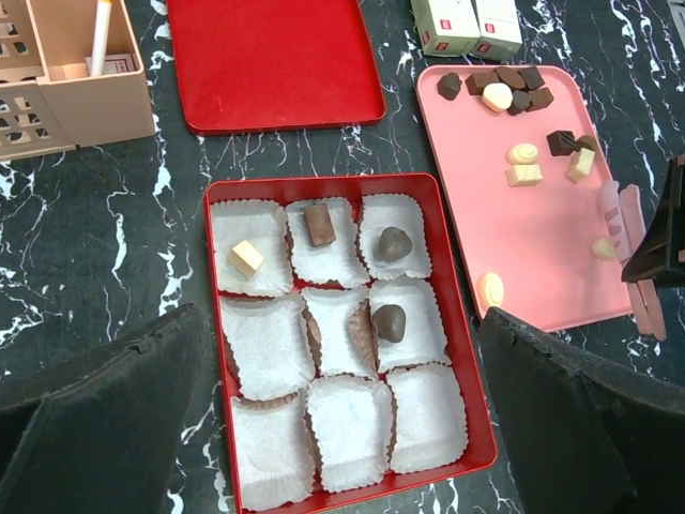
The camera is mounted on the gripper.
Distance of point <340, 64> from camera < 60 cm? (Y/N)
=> Y.
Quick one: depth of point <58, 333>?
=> 35.4 cm.
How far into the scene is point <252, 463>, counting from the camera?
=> 35.8 cm.
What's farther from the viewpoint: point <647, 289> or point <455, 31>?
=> Point <455, 31>.
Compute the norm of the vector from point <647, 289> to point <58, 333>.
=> 51.6 cm.
